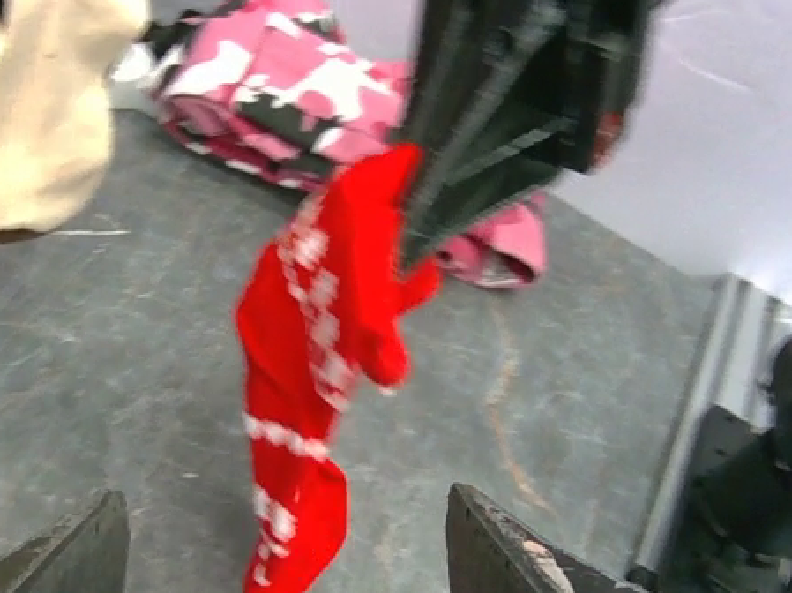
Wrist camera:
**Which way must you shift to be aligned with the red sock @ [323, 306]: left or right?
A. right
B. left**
A

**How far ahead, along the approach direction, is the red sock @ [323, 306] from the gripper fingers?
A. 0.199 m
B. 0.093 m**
B

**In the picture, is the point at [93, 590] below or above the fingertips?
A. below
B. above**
A

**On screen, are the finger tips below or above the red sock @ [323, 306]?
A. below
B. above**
A

